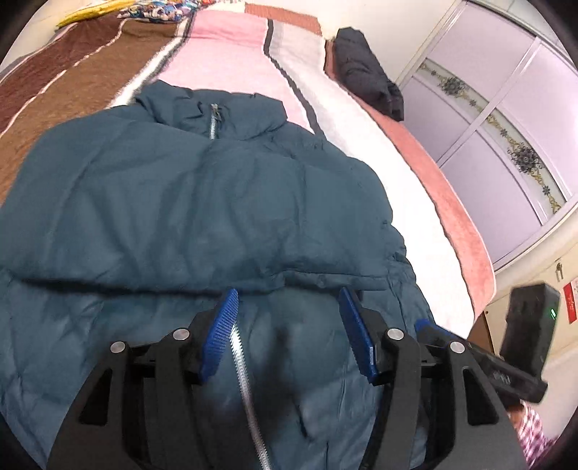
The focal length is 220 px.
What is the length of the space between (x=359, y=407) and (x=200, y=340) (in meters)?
0.171

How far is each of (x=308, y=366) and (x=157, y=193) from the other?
181 millimetres

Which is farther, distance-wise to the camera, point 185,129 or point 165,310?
point 185,129

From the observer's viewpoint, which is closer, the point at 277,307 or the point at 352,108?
the point at 277,307

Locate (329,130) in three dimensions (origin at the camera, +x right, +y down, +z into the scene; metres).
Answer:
(0.091, -0.231, 0.442)

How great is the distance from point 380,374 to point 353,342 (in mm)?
28

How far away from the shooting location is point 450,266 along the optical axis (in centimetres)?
38.7

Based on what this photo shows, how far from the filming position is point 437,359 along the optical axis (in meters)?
0.060

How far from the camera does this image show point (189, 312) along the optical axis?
0.469 feet

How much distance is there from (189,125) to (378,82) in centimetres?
90.1

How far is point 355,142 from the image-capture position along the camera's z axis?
1.517 feet

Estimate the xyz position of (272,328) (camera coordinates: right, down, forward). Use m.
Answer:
(-0.011, 0.071, 0.162)

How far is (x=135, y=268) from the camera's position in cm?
12.8

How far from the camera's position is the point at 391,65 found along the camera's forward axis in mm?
1315

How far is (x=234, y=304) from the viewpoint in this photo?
0.110 metres

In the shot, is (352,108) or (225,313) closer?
(225,313)

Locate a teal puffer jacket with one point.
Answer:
(188, 203)

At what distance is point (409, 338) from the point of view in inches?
2.71
